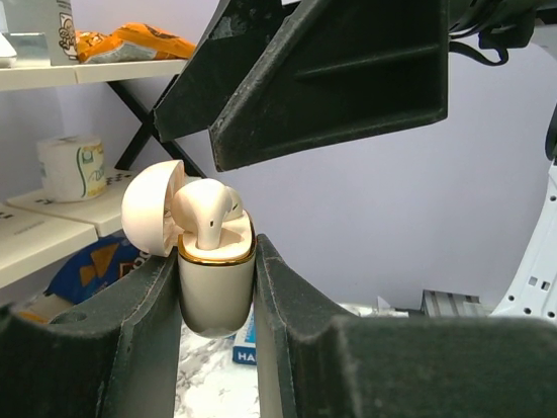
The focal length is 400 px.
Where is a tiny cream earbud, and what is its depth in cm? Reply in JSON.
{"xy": [200, 205], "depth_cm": 11.1}
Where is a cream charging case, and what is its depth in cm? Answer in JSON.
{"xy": [216, 278], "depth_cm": 10.1}
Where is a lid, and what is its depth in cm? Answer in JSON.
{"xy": [151, 230], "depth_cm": 10.6}
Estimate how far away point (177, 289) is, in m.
0.093
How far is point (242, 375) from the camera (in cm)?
3.1
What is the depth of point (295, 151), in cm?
13.2
